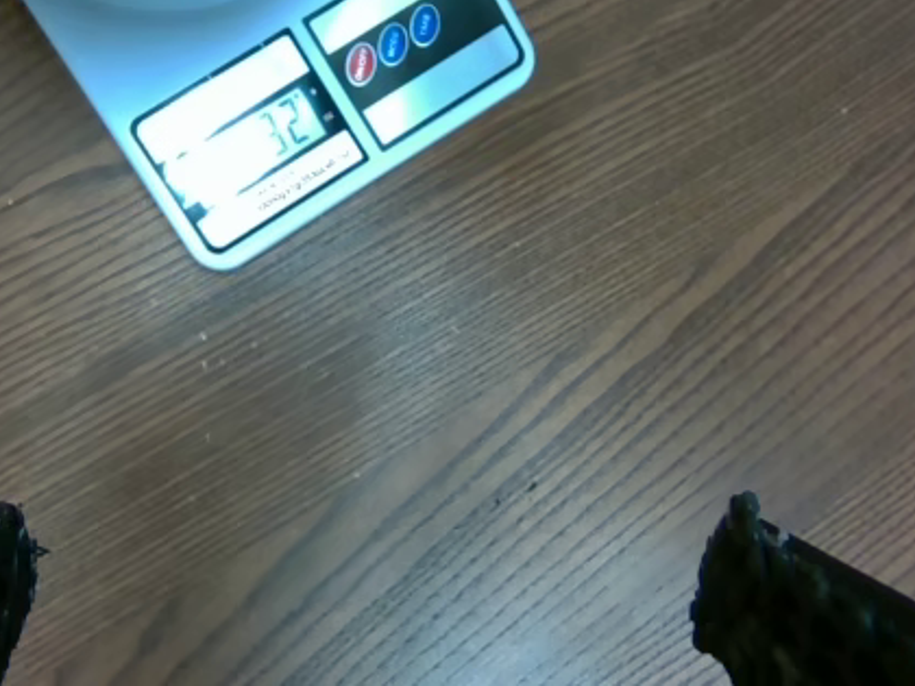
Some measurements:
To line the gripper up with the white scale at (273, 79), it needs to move 0.04 m to the left.
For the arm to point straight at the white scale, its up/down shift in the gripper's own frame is 0.03 m up.
